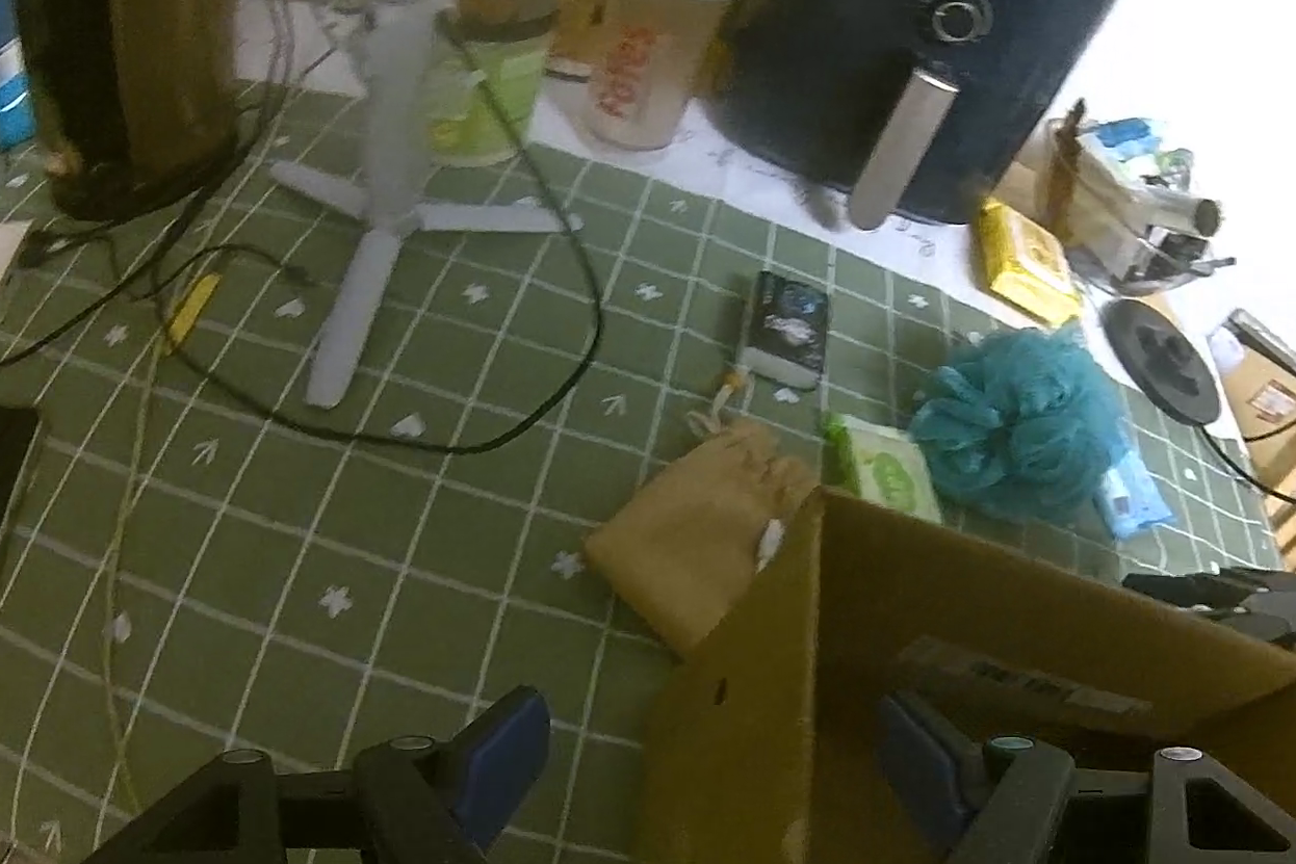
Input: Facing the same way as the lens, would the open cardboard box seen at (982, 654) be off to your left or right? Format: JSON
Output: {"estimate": "right"}
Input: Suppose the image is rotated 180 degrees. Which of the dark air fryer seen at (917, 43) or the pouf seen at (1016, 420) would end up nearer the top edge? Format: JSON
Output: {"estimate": "the pouf"}
